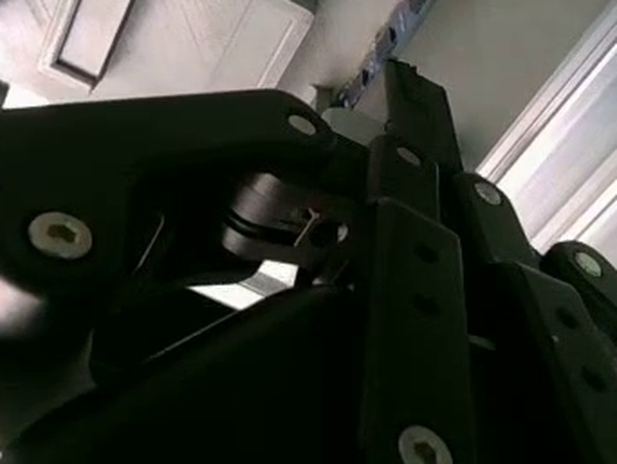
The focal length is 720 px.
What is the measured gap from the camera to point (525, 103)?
0.716 feet

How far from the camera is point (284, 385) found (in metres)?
0.078

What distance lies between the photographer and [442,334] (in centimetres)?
8.5

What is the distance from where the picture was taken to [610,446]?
0.254 feet

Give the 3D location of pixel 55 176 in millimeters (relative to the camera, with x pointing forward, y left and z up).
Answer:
(84, 29, 7)

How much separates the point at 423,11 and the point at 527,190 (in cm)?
8.4

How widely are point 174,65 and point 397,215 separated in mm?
138

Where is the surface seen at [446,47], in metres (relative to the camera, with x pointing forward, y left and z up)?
(0.209, -0.041, 0.055)

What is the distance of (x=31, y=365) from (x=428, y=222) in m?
0.056

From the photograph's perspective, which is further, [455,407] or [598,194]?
[598,194]

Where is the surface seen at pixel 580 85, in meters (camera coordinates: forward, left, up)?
(0.217, -0.086, 0.046)

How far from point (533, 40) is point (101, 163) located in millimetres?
155

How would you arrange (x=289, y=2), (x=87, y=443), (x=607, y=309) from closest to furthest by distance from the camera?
(x=87, y=443)
(x=607, y=309)
(x=289, y=2)

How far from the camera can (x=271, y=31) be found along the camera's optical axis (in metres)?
0.200

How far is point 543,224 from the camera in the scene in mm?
251

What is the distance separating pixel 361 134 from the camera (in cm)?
13.4

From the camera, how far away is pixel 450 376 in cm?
7.9

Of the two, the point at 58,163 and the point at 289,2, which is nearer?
the point at 58,163

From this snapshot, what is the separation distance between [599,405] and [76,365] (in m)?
0.059

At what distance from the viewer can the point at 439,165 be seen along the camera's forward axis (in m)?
0.131

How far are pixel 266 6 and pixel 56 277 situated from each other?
0.140 metres

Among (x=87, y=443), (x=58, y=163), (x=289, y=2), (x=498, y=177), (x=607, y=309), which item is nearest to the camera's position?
(x=87, y=443)

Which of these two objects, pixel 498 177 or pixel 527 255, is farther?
pixel 498 177
